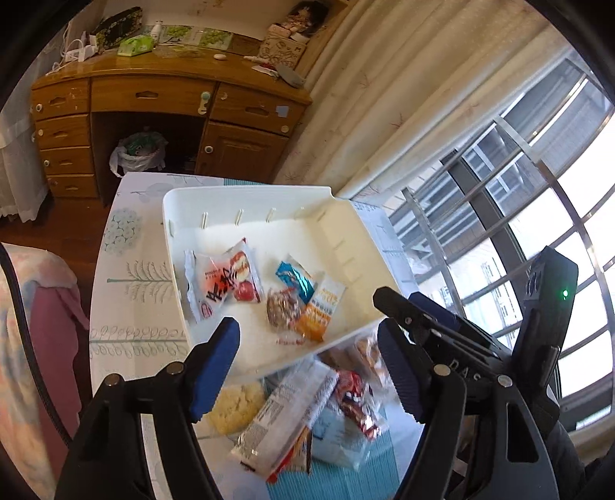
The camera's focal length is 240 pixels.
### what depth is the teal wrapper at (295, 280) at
36.3 centimetres.

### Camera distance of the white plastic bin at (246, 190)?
32.9 centimetres.

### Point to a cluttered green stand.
There isn't a cluttered green stand in this view.

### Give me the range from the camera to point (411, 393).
7.3 centimetres.

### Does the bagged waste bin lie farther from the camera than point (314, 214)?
Yes.

